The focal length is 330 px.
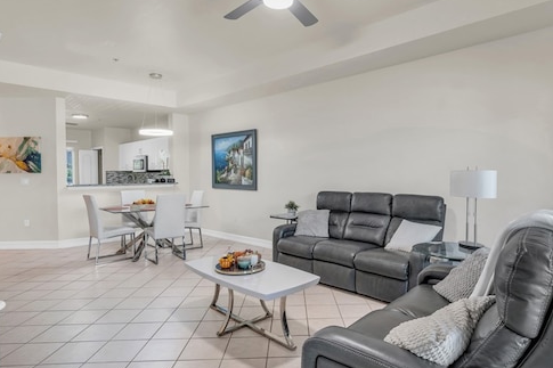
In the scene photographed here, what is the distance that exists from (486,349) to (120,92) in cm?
625

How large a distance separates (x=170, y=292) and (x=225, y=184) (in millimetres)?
2980

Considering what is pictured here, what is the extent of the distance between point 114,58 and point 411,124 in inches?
158

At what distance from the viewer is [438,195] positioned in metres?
3.53

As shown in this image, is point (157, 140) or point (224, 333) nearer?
point (224, 333)

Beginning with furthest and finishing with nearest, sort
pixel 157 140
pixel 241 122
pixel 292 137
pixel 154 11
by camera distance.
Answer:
1. pixel 157 140
2. pixel 241 122
3. pixel 292 137
4. pixel 154 11

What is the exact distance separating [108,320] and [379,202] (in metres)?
2.85

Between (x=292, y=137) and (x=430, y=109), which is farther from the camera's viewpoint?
(x=292, y=137)

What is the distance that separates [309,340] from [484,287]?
0.82 metres

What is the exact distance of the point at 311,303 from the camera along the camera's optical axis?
10.5 feet

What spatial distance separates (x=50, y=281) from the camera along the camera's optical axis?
13.4ft

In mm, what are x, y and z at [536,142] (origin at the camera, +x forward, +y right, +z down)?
(2843, 2402, -378)

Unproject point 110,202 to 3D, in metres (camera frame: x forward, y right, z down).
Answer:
(6.45, -3.02, 0.33)

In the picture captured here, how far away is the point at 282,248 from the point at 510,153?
2.61 metres

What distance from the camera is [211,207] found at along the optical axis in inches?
266

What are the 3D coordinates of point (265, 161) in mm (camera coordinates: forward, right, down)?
(5554, -164, -380)

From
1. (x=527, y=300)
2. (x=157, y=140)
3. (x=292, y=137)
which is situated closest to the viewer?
(x=527, y=300)

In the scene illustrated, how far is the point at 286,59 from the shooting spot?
4.43m

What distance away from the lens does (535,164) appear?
2854 millimetres

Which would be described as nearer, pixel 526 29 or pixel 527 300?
pixel 527 300

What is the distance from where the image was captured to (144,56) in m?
4.64

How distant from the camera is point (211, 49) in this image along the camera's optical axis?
14.3ft

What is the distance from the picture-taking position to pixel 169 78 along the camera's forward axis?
5.65m
